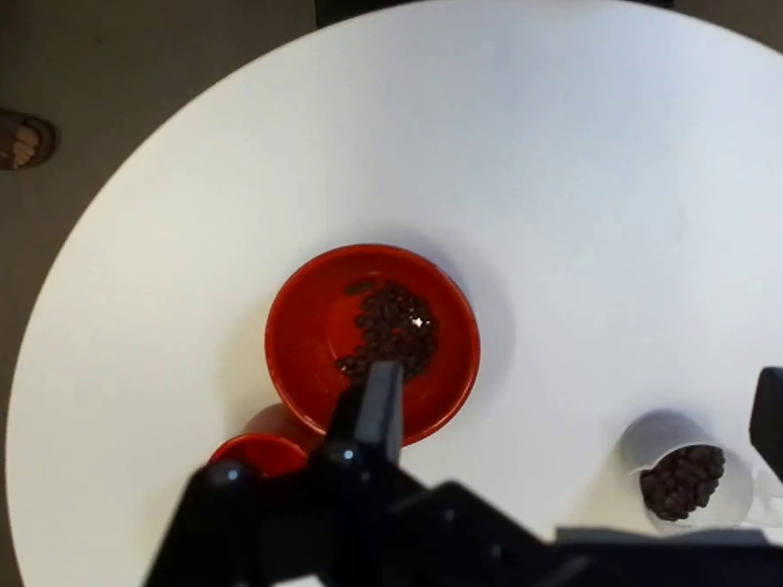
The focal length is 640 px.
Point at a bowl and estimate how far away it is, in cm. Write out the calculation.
Pixel: (290, 302)
Endpoints: (265, 331), (480, 354)
Span in the image = √((480 − 265)² + (354 − 331)²) = 216 px
Physical span ≈ 16.4 cm
Distance = focal length × physical span / span in the image = 640 × 16.4 / 216 = 48.6 cm
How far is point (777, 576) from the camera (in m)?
0.090
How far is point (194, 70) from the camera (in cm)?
119.0
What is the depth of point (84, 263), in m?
0.551
